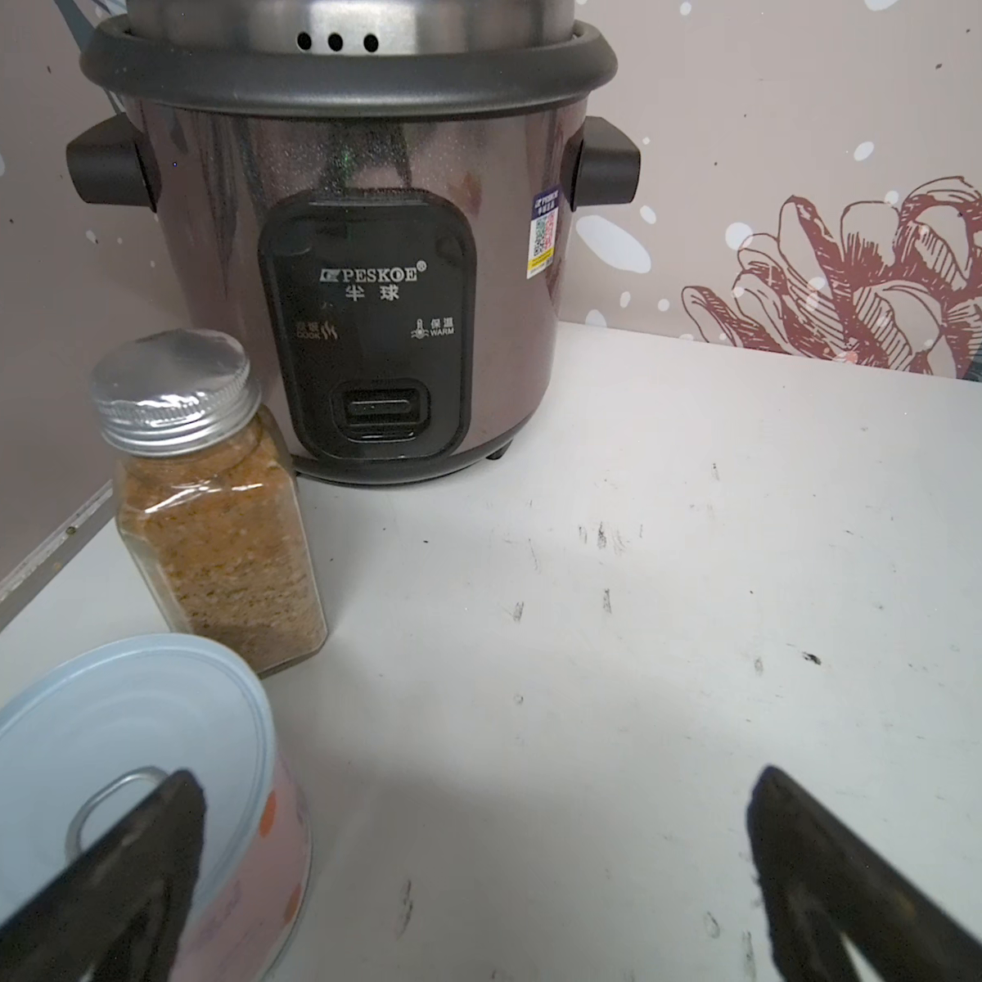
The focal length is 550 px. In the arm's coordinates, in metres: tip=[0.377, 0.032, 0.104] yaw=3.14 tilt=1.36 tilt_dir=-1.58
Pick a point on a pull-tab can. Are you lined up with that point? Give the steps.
Pull-tab can: at (89, 766)
Where the gripper would land if it went straight down: (457, 951)
Offset right in the picture ≈ -0.087 m
Offset up in the picture ≈ 0.019 m
Picture right, in the arm's axes = (cos(yaw), sin(yaw)) = (cos(3.14), sin(3.14)) = (-1.000, 0.002)
Picture up, in the arm's axes = (-sin(yaw), cos(yaw)) = (-0.002, -1.000)
Move = offset right × picture right + offset up × picture up = -0.087 × (-1.000, 0.002) + 0.019 × (-0.002, -1.000) = (0.087, -0.019) m
Target = tip + move = (0.377, 0.032) + (0.087, -0.019) = (0.464, 0.013) m
Length of the move = √(0.087² + (-0.019)²) = 0.089 m
Lined up (within 0.02 m)? 0.089 ≥ 0.02, so no
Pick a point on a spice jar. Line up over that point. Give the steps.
Spice jar: at (216, 526)
Where the gripper would land if it went straight down: (457, 951)
Offset right in the picture ≈ -0.074 m
Offset up in the picture ≈ 0.076 m
Picture right, in the arm's axes = (cos(yaw), sin(yaw)) = (cos(3.14), sin(3.14)) = (-1.000, 0.002)
Picture up, in the arm's axes = (-sin(yaw), cos(yaw)) = (-0.002, -1.000)
Move = offset right × picture right + offset up × picture up = -0.074 × (-1.000, 0.002) + 0.076 × (-0.002, -1.000) = (0.074, -0.076) m
Target = tip + move = (0.377, 0.032) + (0.074, -0.076) = (0.451, -0.044) m
Length of the move = √(0.074² + (-0.076)²) = 0.106 m
Lined up to begin with (within 0.02 m)? 0.106 ≥ 0.02, so no
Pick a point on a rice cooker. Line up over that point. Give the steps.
Rice cooker: at (362, 254)
Where the gripper would land if it went straight down: (457, 951)
Offset right in the picture ≈ -0.038 m
Offset up in the picture ≈ 0.144 m
Picture right, in the arm's axes = (cos(yaw), sin(yaw)) = (cos(3.14), sin(3.14)) = (-1.000, 0.002)
Picture up, in the arm's axes = (-sin(yaw), cos(yaw)) = (-0.002, -1.000)
Move = offset right × picture right + offset up × picture up = -0.038 × (-1.000, 0.002) + 0.144 × (-0.002, -1.000) = (0.038, -0.144) m
Target = tip + move = (0.377, 0.032) + (0.038, -0.144) = (0.415, -0.112) m
Length of the move = √(0.038² + (-0.144)²) = 0.149 m
Lined up to begin with (within 0.02 m)? 0.149 ≥ 0.02, so no
